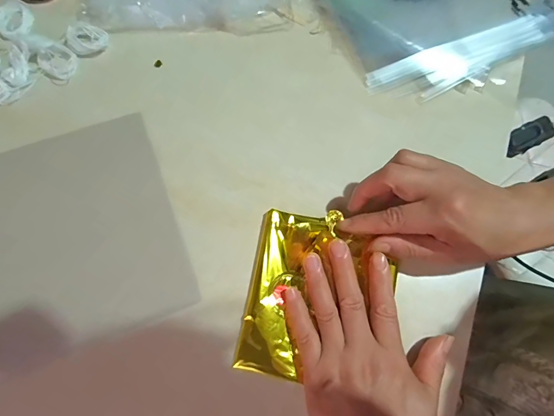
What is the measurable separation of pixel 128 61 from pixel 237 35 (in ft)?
0.388

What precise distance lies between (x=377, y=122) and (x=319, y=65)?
8.9cm

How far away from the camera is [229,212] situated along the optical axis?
0.933 ft

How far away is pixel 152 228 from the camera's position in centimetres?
31.0

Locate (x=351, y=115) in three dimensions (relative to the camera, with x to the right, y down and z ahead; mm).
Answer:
(75, -93, 321)

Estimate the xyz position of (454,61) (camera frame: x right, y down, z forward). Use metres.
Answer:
(0.188, -0.155, 0.338)

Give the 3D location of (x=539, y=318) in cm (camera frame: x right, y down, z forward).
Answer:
(21.9, 9.2, 26.6)

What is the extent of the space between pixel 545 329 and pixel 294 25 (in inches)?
14.60

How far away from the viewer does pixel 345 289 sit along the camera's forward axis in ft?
0.823

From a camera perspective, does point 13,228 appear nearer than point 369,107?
Yes

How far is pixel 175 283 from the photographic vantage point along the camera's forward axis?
0.274 meters

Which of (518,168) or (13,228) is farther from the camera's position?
(518,168)

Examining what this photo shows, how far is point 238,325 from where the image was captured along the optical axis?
0.257 metres

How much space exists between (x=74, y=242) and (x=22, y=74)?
0.599ft

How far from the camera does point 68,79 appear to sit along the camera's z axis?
31.9 centimetres

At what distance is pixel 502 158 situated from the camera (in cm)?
71.0

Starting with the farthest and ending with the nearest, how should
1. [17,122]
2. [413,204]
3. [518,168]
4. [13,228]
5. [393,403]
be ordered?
[518,168], [17,122], [13,228], [413,204], [393,403]

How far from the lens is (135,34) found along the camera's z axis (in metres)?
0.337

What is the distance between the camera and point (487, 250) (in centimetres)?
23.3

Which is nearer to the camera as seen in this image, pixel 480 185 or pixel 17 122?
pixel 480 185

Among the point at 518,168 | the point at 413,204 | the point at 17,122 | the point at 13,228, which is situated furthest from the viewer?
the point at 518,168

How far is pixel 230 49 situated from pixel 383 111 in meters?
0.173

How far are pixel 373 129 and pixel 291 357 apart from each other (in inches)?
8.81
